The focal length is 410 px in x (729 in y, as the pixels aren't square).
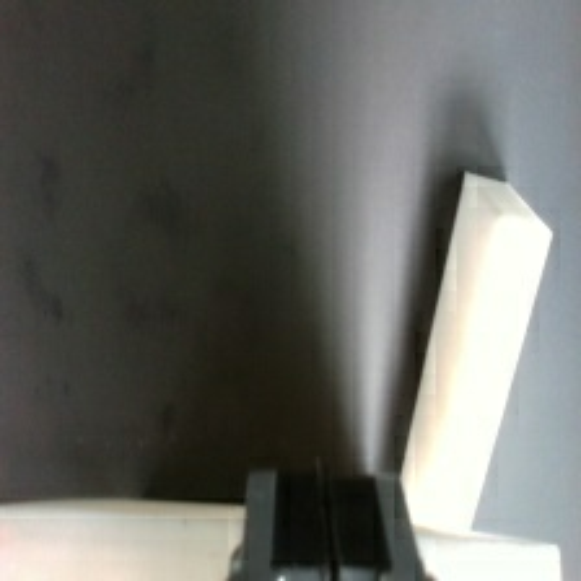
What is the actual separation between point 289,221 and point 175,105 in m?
0.05

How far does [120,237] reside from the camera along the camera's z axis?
16.7 cm

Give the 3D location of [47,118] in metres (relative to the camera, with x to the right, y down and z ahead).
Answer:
(-0.091, -0.035, 0.152)

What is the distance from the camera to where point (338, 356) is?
0.19m

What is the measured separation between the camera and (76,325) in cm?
17.5

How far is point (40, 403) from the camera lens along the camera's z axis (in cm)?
18.3

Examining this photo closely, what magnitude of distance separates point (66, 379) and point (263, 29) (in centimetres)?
12.1

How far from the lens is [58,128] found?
0.504 ft

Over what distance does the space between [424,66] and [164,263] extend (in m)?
0.11

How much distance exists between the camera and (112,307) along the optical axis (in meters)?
0.17

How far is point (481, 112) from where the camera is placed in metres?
0.17

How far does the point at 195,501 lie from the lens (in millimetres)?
206

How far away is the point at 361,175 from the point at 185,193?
0.07 metres

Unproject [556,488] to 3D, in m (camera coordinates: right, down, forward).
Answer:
(0.144, 0.063, 0.226)

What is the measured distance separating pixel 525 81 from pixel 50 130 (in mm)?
185

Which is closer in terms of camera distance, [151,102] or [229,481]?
[151,102]

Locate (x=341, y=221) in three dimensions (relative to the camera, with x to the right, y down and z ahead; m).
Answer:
(0.020, -0.015, 0.174)

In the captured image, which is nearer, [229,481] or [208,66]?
[208,66]

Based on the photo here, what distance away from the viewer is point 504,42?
0.526 ft
